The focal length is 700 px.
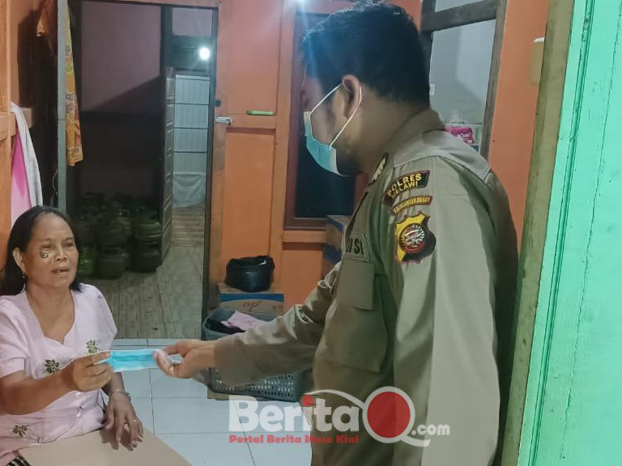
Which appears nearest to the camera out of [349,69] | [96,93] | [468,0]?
[349,69]

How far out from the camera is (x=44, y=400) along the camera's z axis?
160cm

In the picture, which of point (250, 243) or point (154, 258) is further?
point (154, 258)

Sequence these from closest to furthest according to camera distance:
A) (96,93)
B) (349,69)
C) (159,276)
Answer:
(349,69), (159,276), (96,93)

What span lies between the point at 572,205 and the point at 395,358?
0.31 m

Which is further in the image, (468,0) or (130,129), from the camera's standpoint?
(130,129)

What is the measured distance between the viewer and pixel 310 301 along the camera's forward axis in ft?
5.39

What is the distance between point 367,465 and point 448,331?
388 mm

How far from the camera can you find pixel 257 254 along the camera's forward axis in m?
4.45

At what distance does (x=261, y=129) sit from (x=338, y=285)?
323 centimetres

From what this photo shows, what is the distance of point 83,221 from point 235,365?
4529 mm

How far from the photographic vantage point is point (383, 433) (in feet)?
3.90

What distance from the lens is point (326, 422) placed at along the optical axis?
4.30 ft

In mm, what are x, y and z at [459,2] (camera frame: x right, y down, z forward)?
(657, -1029, 3195)

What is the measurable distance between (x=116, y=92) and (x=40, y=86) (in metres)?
3.44

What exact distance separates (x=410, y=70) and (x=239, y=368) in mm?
799

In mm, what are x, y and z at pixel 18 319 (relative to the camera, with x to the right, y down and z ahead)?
(-734, 219, 1680)

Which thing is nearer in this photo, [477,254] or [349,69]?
[477,254]

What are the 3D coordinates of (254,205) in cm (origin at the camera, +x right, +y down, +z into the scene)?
(-36, -18, 439)

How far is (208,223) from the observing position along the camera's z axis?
14.0ft

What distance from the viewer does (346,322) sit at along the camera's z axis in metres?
1.18

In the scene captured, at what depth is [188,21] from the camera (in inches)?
291

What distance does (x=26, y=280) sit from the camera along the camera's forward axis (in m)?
1.85
